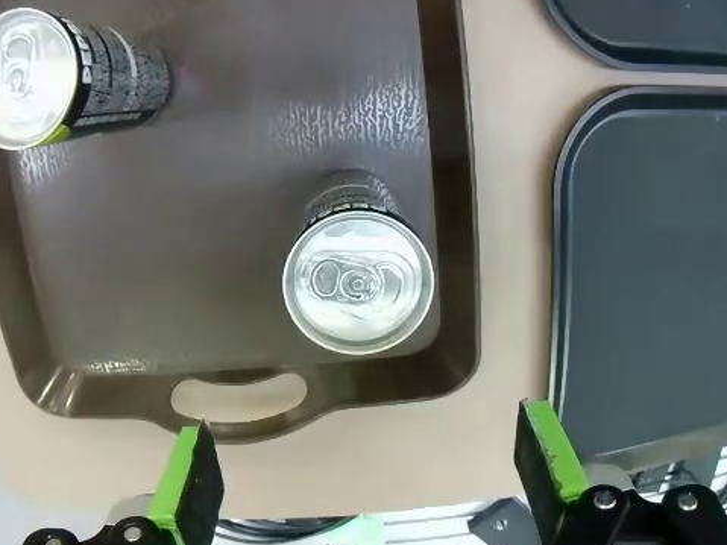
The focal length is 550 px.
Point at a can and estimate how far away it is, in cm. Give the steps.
Position in the image: (358, 274)
Edge pixels: (287, 308), (410, 230)
Span in the image = √((410 - 287)² + (308 - 230)²) = 146 px
True span ≈ 4.9 cm
Depth = focal length · true span / span in the image = 550 · 4.9 / 146 = 18.5 cm
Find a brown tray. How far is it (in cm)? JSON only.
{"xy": [135, 245], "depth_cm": 30.5}
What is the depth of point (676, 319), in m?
0.32
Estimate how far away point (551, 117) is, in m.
0.29
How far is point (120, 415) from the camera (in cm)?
31.5
